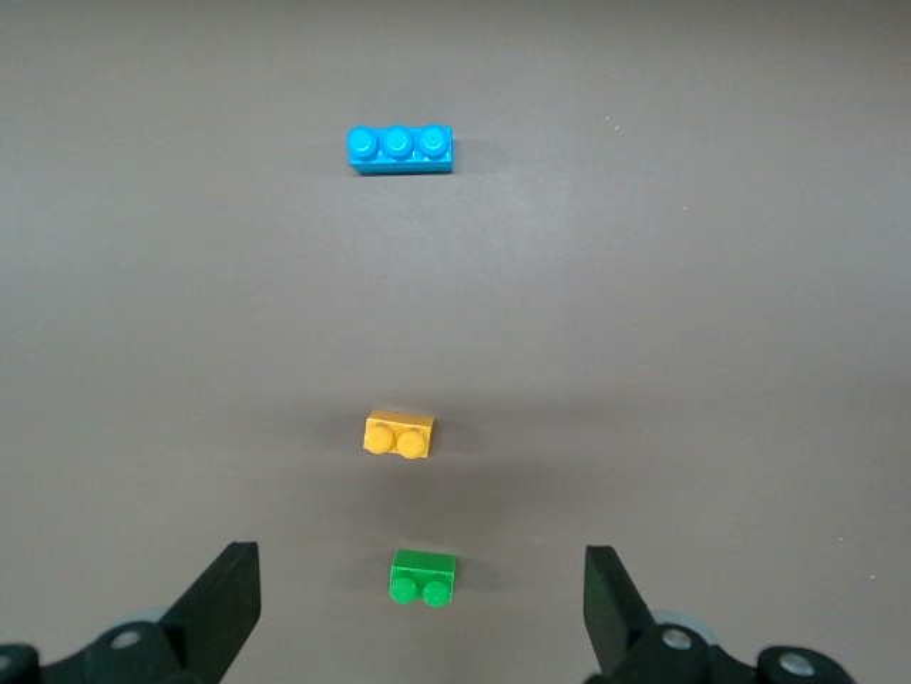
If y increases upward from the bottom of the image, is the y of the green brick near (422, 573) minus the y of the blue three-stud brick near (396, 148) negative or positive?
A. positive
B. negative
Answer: B.
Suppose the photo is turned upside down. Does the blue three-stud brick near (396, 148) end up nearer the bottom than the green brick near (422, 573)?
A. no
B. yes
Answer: B.
